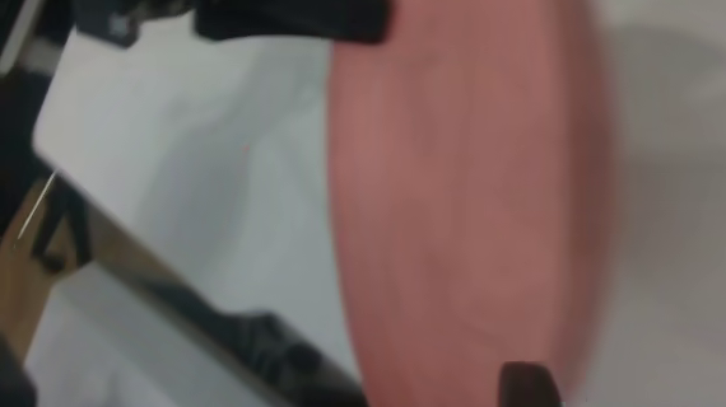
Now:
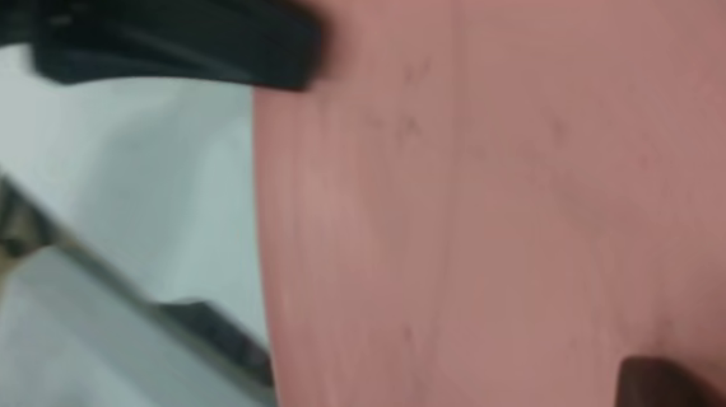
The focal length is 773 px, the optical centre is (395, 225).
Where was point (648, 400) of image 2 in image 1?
on the gripper
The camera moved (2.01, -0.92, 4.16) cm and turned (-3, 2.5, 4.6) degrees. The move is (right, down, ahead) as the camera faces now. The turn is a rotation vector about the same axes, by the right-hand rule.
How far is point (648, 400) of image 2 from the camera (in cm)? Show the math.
Same point in image 1: it moves with the camera, so can't triangulate
Depth by eye ≈ 10.9 cm
